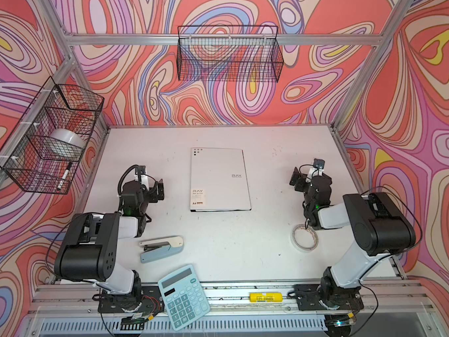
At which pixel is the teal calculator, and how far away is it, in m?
(185, 300), 0.726 m
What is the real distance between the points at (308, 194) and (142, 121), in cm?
87.1
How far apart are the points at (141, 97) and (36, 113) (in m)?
0.48
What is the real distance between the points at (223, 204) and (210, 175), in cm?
14.5
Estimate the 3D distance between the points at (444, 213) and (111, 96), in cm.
128.7
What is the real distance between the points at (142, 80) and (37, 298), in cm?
87.1
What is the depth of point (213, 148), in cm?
113.1
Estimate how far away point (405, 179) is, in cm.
82.6
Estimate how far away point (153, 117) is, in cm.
123.6
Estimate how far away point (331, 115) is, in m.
1.25
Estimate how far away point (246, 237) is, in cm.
88.2
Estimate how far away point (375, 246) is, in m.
0.48
